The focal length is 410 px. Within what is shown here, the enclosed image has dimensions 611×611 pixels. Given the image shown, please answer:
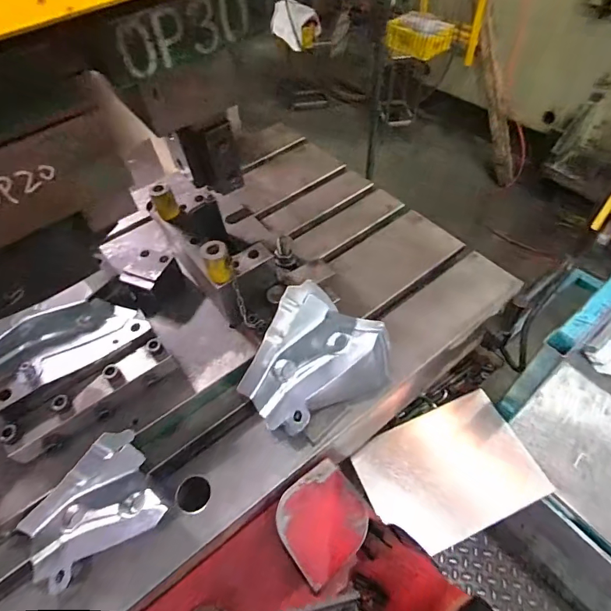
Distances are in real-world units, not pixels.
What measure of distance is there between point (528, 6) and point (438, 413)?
2071 millimetres

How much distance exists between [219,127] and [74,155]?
0.659 ft

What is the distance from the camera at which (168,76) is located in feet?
1.334

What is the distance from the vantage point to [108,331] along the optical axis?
64.3 cm

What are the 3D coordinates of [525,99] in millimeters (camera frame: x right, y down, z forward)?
(1150, -1074, 2135)

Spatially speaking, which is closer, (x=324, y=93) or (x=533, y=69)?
(x=533, y=69)

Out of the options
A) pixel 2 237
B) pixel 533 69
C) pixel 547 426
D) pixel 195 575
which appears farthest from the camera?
pixel 533 69

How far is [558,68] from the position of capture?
1981 mm

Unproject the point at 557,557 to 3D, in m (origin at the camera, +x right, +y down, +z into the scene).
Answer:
(0.774, 0.772, 1.251)

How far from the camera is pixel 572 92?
1.995 m

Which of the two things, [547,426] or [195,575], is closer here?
[195,575]

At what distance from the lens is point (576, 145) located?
2065mm

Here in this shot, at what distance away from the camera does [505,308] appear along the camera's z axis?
78.8cm

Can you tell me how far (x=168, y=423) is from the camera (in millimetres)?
627

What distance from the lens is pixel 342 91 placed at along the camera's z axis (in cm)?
261.0

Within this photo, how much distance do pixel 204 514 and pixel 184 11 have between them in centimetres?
58.3

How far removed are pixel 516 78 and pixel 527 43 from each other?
0.512ft

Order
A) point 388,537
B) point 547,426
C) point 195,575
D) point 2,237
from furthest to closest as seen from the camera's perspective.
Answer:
1. point 547,426
2. point 195,575
3. point 388,537
4. point 2,237

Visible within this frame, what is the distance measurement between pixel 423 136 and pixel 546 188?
0.798 m

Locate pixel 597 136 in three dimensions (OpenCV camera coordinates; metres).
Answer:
(1.418, -0.823, 1.984)

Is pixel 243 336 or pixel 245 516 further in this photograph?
pixel 243 336

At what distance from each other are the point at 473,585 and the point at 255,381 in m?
0.960

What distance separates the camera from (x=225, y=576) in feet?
1.928
